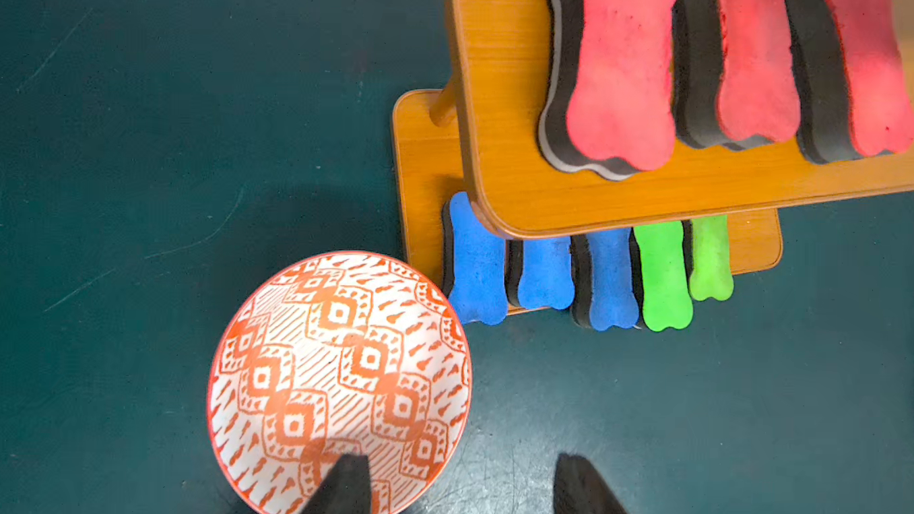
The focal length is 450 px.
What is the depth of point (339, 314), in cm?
24.3
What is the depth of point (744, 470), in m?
0.331
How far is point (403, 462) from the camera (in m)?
0.225
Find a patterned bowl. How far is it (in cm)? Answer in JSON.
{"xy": [343, 358], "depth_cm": 24.7}
